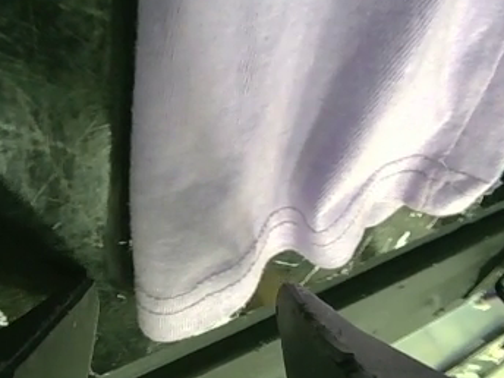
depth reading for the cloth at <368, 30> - 0.11m.
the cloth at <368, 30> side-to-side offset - 0.04m to the right.
